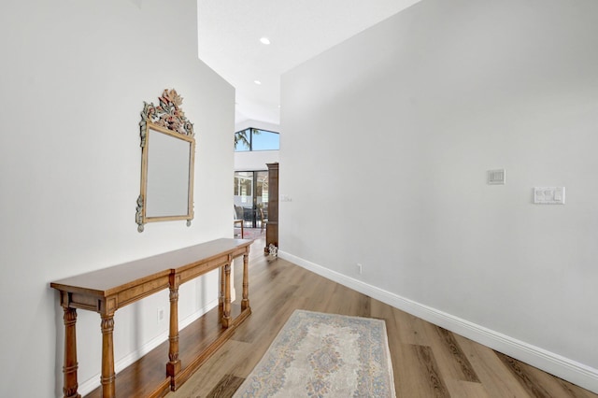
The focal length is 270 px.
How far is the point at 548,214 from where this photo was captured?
1.94 metres

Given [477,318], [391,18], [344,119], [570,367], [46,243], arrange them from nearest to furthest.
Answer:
[46,243]
[570,367]
[477,318]
[391,18]
[344,119]

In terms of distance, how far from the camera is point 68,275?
1509 millimetres

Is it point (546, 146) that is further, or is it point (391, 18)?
point (391, 18)

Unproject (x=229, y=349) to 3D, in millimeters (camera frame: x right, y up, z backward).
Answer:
(-562, -1217, -2193)

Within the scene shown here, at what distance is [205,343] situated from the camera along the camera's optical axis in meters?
2.19

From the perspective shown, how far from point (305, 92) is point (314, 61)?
0.51 metres

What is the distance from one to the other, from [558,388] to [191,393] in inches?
93.0

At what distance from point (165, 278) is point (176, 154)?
1096 millimetres

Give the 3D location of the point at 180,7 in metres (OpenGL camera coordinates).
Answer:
(-1.04, 1.69, -2.39)

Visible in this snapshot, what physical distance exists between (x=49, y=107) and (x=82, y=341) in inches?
52.1

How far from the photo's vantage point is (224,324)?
247cm

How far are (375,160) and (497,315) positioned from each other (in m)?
1.96

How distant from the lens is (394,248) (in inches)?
122

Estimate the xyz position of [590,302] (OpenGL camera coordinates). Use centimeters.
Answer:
(189, -67, -177)

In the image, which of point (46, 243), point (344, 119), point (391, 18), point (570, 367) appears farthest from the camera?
point (344, 119)

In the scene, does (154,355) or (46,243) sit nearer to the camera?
(46,243)

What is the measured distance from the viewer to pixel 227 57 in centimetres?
484

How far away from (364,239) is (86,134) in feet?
9.76

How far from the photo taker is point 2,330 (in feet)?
4.07

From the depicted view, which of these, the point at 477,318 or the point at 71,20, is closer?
the point at 71,20

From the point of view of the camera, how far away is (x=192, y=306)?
8.68 ft

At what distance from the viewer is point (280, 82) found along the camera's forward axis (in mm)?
5441
